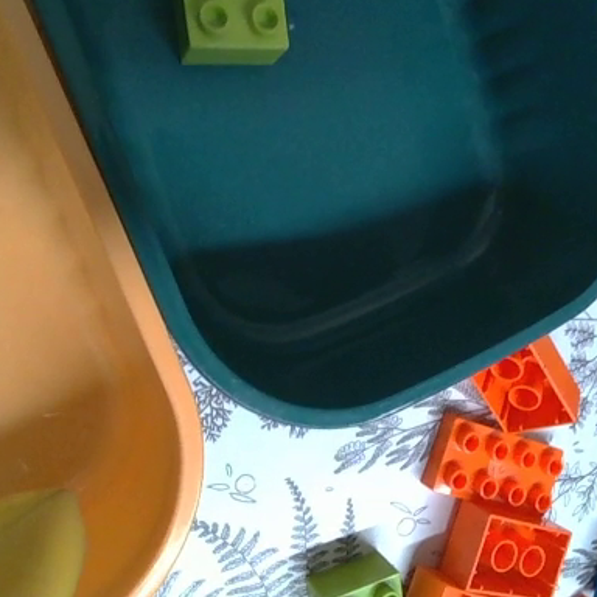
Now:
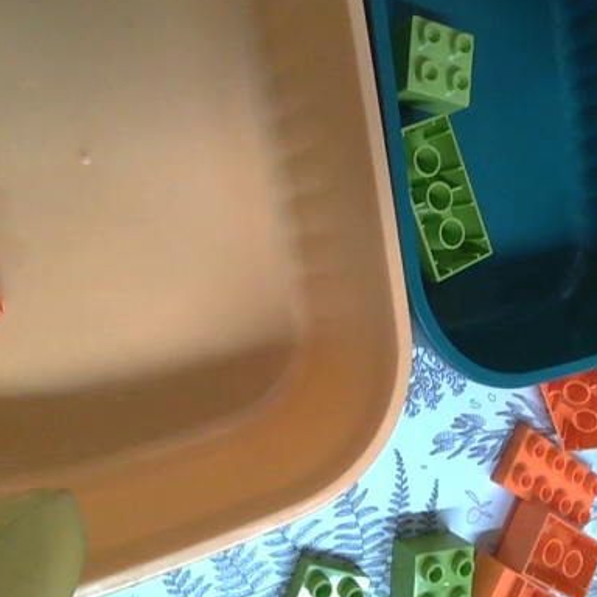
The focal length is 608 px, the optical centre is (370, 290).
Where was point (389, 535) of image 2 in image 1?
[299, 574]
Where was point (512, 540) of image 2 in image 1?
[458, 544]
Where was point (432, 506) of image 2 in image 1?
[349, 529]
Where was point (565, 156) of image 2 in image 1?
[454, 69]
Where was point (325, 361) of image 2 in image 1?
[141, 416]
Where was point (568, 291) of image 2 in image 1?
[483, 242]
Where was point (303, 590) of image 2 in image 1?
out of view
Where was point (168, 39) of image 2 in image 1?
out of view
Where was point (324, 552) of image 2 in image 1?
out of view
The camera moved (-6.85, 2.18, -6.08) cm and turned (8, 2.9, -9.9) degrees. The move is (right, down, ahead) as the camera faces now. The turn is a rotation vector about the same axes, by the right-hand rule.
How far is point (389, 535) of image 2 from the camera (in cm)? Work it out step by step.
Match in image 1: (299, 574)
Lens distortion: small
With the camera's turn undone = (299, 574) rotated by (-8, -2.9, 9.9) degrees = (201, 667)
Parallax in x = 201 - 389 = -188 px
Pixels from centre = 201 - 370 = -169 px
Depth = (focal length * move right - pixels from centre * move ahead) / parallax = (608 * (-6.85) - (-169) * (-6.08)) / (-188) = (-4164.8 - 1027.52) / (-188) = -5192.32 / (-188) = 27.6 cm
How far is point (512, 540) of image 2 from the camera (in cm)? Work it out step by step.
Match in image 1: (458, 544)
Lens distortion: small
With the camera's turn undone = (458, 544) rotated by (-8, -2.9, 9.9) degrees = (377, 659)
Parallax in x = 377 - 512 = -135 px
Pixels from centre = 377 - 370 = 7 px
Depth = (focal length * move right - pixels from centre * move ahead) / parallax = (608 * (-6.85) - 7 * (-6.08)) / (-135) = (-4164.8 - (-42.56)) / (-135) = -4122.24 / (-135) = 30.5 cm
